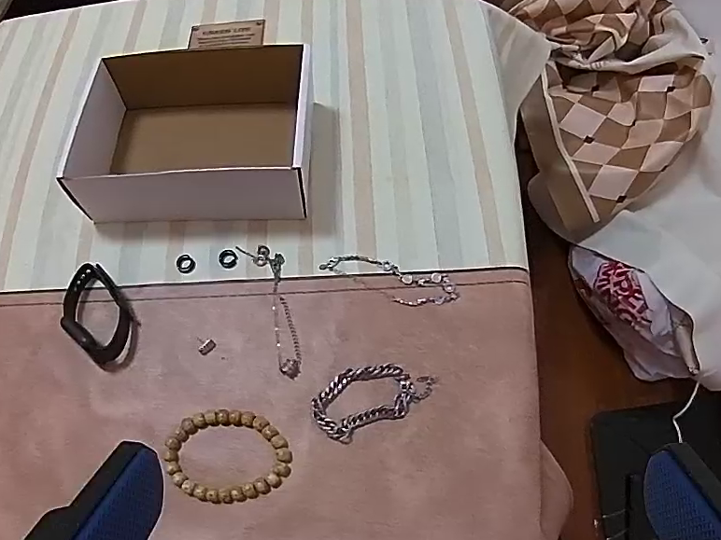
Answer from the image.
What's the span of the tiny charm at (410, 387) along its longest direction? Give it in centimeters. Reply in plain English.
Around 7.1 cm, longest side.
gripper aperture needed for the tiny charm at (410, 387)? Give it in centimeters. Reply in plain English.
Somewhere near 3.9 cm.
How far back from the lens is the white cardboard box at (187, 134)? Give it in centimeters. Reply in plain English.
About 45.2 cm from the camera.
